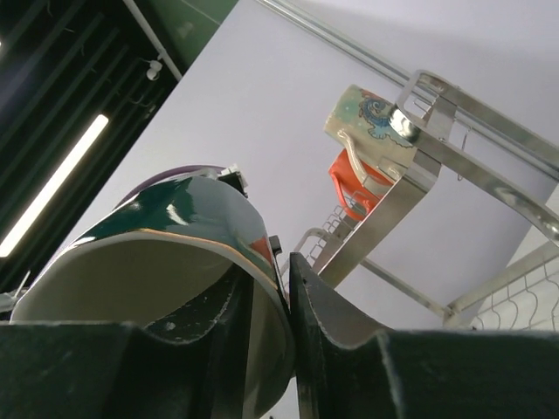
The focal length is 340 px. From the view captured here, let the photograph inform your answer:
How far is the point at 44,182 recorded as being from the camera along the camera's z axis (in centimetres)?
224.3

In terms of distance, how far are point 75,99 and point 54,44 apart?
0.39 metres

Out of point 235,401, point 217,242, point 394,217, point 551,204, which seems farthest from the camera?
point 551,204

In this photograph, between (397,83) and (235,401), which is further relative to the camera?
(397,83)

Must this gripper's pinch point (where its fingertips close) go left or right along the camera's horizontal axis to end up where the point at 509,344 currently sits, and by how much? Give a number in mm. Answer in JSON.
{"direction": "right", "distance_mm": 26}

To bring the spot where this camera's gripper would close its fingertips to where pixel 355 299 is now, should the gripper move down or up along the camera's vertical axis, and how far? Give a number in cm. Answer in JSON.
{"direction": "down", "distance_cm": 18.9}

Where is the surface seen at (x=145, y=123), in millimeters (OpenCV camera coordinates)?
(-1081, -718, 2750)

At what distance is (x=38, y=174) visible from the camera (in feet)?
7.22

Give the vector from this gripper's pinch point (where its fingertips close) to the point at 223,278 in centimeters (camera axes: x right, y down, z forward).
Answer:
(-1.4, 0.1, -3.9)

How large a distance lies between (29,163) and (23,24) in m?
0.86

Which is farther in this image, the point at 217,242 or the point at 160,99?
the point at 160,99

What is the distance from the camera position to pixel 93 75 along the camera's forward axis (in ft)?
6.93

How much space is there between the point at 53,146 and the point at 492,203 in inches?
92.00

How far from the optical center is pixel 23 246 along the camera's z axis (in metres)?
2.45

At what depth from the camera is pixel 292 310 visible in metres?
0.12

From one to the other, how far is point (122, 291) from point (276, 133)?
2.553ft

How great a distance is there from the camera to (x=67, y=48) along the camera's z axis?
1.85 meters

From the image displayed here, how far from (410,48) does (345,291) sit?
0.58 metres

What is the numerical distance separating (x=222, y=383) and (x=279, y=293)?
0.166 ft

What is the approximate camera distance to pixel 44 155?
209.9 cm

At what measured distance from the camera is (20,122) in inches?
72.77

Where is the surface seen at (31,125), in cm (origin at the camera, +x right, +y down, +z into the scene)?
(-144.3, -50.8, 197.1)

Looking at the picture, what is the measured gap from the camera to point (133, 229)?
0.323 feet

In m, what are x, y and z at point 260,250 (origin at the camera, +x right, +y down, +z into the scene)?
(-0.006, 0.013, 0.119)

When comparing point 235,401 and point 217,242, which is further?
point 217,242

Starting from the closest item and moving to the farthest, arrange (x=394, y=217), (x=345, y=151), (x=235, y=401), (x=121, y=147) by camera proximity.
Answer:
1. (x=235, y=401)
2. (x=394, y=217)
3. (x=345, y=151)
4. (x=121, y=147)

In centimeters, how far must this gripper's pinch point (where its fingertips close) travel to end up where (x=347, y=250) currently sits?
28.4
